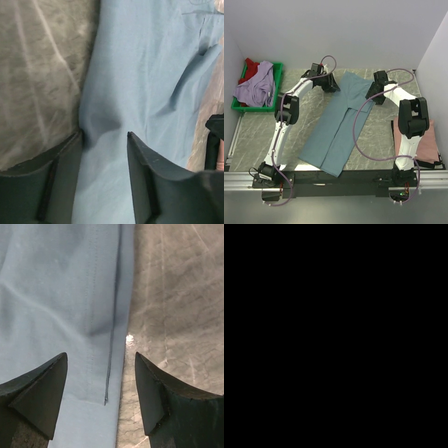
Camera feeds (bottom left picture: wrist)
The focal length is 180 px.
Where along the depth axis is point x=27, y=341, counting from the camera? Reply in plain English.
About 20 cm.

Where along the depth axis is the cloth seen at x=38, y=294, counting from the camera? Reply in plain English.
About 17 cm.

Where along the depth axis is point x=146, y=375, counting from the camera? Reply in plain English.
About 10 cm.

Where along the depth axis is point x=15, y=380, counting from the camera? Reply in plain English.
About 9 cm.

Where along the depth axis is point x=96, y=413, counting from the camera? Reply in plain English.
About 22 cm.

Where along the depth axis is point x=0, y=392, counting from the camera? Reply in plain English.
About 7 cm.

